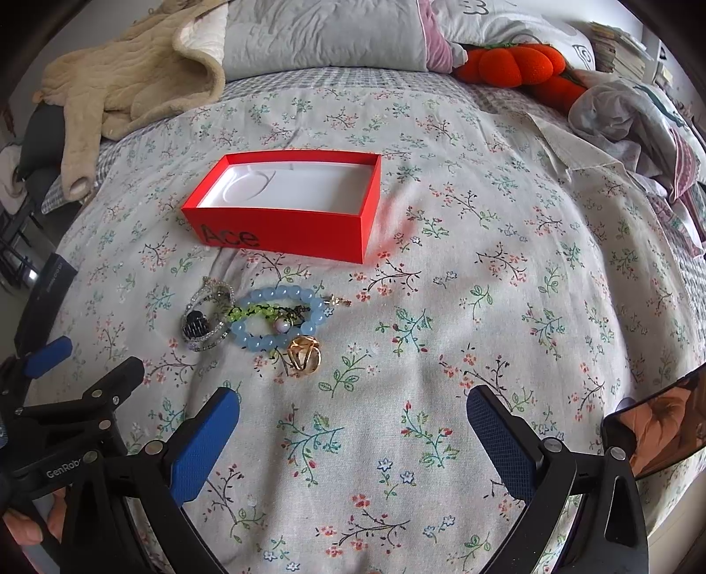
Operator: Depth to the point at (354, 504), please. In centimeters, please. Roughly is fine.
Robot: Roughly 14cm.
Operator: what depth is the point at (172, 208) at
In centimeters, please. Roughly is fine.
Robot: The point at (172, 208) sits about 29cm away.
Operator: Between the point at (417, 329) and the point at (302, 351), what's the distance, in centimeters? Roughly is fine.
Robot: Around 9cm.
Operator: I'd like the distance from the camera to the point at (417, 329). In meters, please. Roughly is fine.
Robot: It's 0.20m away.
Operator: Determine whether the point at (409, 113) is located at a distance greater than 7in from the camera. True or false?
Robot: true
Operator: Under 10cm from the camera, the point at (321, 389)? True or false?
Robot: false
